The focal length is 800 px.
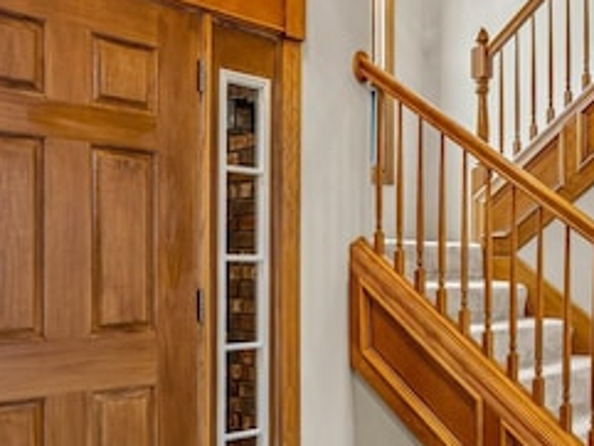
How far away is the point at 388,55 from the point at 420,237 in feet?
9.40

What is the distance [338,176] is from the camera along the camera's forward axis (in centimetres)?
328

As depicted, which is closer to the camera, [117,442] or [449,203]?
[117,442]

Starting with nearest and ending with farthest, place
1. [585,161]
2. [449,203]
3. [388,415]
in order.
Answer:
[388,415], [585,161], [449,203]

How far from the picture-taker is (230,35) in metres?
2.97

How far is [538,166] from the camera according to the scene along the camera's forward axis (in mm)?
4018

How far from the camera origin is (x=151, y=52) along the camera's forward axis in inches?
108

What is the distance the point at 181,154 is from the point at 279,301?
67 cm

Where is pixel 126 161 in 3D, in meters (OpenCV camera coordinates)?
(-0.53, -0.20, 2.68)

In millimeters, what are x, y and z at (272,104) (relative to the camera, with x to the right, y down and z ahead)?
(-82, -448, 3092)

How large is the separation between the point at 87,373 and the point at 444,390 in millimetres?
1251

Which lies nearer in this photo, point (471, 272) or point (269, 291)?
point (269, 291)

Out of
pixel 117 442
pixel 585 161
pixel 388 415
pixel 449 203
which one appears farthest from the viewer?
pixel 449 203

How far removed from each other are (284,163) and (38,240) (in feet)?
3.18

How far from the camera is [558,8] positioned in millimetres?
4913

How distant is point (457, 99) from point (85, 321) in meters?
3.81

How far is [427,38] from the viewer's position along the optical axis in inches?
234

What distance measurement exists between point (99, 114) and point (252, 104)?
0.64 m

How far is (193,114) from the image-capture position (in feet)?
9.31

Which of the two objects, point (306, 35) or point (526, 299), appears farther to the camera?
point (526, 299)

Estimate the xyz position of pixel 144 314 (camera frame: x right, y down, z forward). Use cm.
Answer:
(-49, 30, 270)

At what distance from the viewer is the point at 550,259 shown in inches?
153

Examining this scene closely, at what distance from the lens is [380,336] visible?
3187 mm
